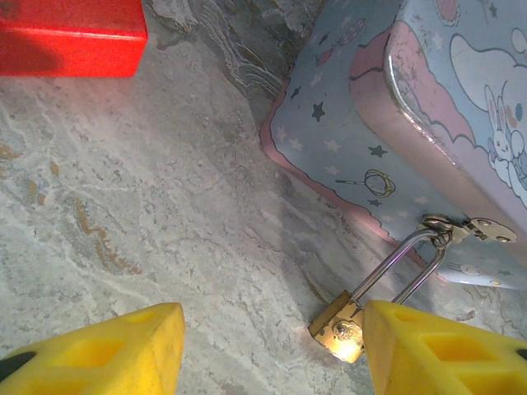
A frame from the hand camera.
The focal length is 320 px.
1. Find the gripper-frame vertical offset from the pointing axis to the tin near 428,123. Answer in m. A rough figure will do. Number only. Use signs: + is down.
-0.05
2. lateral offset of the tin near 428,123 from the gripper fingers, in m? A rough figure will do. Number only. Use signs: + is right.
0.04
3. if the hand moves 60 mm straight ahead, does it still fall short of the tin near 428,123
No
